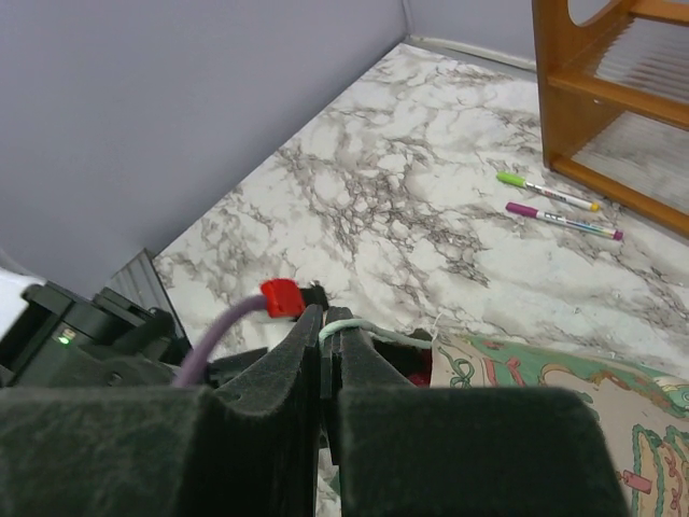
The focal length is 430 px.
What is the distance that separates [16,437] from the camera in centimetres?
3.2

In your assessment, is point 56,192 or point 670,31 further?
point 56,192

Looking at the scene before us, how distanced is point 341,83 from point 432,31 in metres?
0.214

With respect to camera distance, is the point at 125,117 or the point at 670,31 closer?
the point at 670,31

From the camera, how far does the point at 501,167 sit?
621 millimetres

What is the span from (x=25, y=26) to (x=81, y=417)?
79.6cm

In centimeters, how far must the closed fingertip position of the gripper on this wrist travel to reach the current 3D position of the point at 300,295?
5.5

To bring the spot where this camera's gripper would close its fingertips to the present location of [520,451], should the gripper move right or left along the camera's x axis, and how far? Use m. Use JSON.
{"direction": "right", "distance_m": 0.020}

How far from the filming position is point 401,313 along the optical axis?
561 mm

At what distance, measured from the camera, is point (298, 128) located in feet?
3.024

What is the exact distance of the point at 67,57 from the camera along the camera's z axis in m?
0.643

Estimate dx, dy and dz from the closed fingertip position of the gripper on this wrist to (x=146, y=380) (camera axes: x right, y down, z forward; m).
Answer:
(-0.083, 0.036, 0.041)

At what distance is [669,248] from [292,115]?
2.316 feet

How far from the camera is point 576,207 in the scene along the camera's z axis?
0.537 meters

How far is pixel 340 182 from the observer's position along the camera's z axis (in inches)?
29.48

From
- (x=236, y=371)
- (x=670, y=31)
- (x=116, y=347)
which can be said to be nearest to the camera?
(x=116, y=347)

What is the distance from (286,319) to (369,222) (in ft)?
1.582

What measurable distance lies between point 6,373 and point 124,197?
0.636m

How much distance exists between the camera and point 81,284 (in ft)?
2.796

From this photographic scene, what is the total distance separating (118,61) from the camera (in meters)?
0.682

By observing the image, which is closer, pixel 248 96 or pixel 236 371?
pixel 236 371

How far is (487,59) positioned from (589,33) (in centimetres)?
33.6

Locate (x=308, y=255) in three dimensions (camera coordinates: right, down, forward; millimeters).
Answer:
(-61, -8, 686)

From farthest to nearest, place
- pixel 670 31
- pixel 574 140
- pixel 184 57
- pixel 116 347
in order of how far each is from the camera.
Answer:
pixel 184 57
pixel 574 140
pixel 670 31
pixel 116 347

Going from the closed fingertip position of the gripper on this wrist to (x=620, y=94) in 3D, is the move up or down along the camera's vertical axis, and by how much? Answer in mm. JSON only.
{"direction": "up", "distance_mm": 179}

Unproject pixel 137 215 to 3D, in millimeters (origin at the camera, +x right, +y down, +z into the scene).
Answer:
(-416, -88, 837)

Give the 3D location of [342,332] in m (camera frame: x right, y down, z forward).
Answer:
(-0.001, 0.019, 0.113)
